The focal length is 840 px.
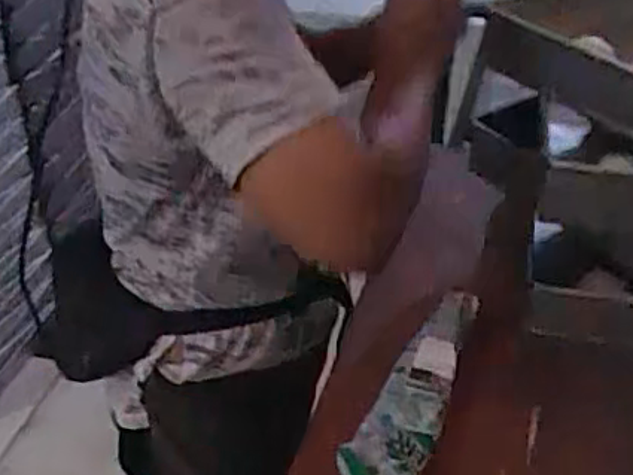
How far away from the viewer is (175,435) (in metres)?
0.854

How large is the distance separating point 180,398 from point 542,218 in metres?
0.401

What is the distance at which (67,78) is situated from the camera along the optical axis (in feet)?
3.874

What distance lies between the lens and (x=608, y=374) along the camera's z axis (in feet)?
2.773

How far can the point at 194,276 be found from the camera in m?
0.785

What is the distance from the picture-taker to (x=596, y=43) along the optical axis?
83.8 centimetres

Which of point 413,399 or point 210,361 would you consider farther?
point 210,361

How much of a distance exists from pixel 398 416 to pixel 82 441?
1189mm

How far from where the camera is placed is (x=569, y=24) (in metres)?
1.071

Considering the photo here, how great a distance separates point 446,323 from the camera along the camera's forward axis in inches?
32.55

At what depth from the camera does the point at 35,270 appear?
1807 millimetres

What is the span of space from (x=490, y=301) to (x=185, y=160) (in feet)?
1.148

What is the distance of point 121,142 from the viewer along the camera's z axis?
28.96 inches

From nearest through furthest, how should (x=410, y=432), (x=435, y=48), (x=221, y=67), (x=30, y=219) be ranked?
(x=221, y=67)
(x=410, y=432)
(x=435, y=48)
(x=30, y=219)

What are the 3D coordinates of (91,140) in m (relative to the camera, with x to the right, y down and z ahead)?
(-0.199, -0.085, 0.767)

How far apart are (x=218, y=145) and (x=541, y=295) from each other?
379mm

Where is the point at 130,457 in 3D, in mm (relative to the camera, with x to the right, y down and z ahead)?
(-210, 249, 949)

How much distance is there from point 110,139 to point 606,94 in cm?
48.0

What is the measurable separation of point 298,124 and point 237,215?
0.158m

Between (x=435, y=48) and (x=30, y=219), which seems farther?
(x=30, y=219)

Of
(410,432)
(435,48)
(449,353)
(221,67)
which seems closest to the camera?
(221,67)

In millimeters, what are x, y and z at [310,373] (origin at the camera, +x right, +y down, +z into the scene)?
(-6, 143, 886)

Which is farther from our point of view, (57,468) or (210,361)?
(57,468)
